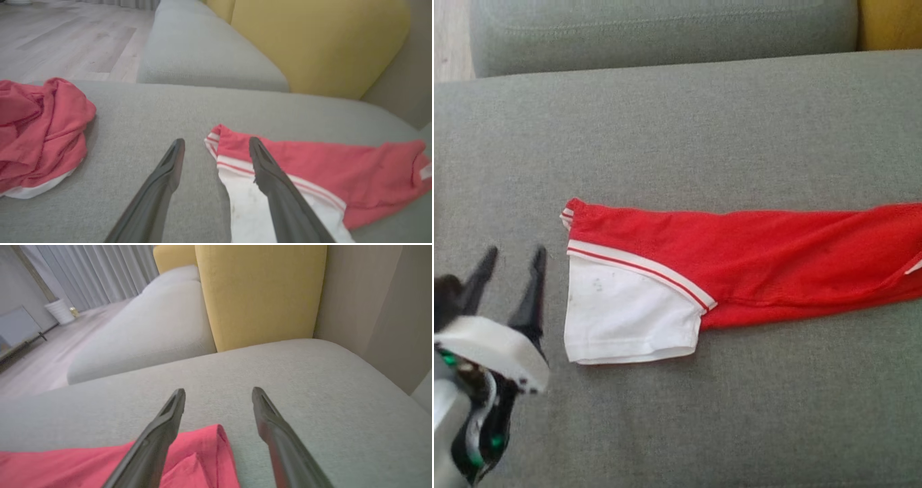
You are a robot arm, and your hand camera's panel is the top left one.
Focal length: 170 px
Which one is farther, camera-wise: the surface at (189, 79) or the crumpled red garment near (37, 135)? The surface at (189, 79)
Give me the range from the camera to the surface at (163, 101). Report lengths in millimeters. 313mm
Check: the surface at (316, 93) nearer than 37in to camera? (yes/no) Yes
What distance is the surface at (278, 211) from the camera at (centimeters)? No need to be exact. 7cm
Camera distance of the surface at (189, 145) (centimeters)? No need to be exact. 23cm
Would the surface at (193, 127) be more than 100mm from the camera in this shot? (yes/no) Yes
